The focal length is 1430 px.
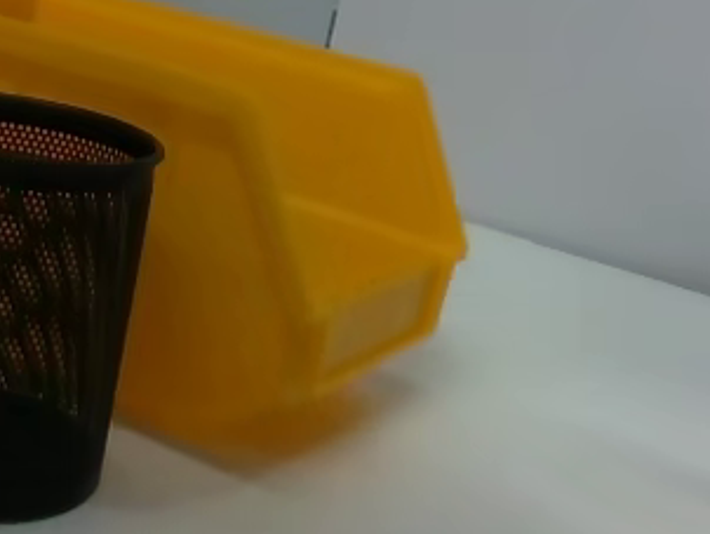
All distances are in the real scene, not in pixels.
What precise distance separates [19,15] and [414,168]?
7.27 inches

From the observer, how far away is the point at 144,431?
0.475 metres

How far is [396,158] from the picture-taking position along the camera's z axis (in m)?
0.557

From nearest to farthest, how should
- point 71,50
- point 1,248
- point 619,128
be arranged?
point 1,248, point 71,50, point 619,128

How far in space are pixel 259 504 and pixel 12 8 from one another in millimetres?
264

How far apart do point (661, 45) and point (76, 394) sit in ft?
1.792

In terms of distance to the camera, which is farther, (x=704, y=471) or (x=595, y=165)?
(x=595, y=165)

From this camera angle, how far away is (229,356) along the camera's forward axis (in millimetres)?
457

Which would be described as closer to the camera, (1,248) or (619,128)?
(1,248)

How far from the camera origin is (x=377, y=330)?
1.649 feet

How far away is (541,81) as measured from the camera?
0.880 meters

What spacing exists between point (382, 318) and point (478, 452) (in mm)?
65

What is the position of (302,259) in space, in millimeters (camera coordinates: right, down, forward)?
(-16, -2, 441)

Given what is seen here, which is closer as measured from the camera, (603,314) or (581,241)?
(603,314)

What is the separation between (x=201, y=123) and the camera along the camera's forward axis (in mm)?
440

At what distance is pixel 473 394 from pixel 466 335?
3.26 inches

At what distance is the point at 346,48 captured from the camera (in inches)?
36.09

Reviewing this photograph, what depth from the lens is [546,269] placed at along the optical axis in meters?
0.830

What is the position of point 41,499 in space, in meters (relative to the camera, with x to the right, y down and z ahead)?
(-0.088, 0.066, 0.397)

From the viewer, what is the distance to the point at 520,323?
70.8 cm

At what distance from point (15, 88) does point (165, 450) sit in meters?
0.130

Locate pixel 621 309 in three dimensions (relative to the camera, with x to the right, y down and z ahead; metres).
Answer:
(0.141, 0.022, 0.781)

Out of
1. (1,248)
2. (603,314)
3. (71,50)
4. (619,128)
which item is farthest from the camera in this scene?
(619,128)
